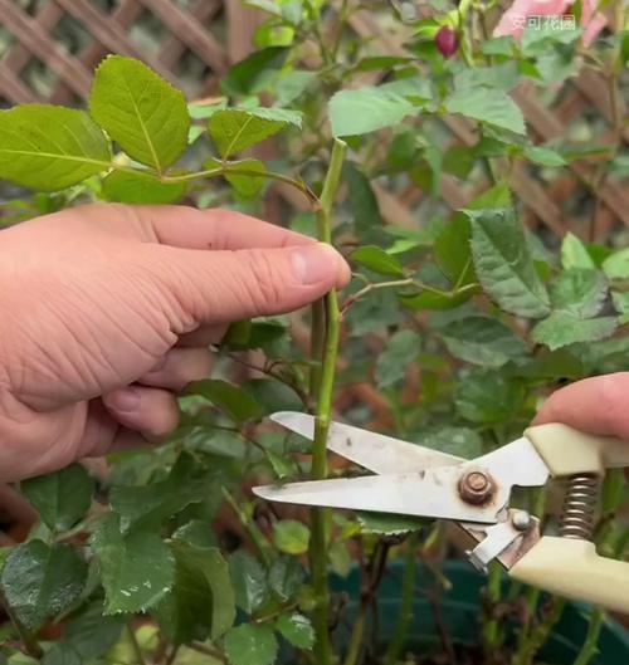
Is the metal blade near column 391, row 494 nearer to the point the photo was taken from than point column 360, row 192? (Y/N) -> Y
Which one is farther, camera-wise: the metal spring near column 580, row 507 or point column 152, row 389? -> point column 152, row 389
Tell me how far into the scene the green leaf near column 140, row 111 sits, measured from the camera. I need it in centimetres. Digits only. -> 39.6
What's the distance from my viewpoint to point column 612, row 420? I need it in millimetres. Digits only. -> 406
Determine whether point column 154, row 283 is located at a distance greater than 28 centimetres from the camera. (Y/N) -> Y
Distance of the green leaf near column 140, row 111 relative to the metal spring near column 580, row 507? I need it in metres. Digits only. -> 0.172
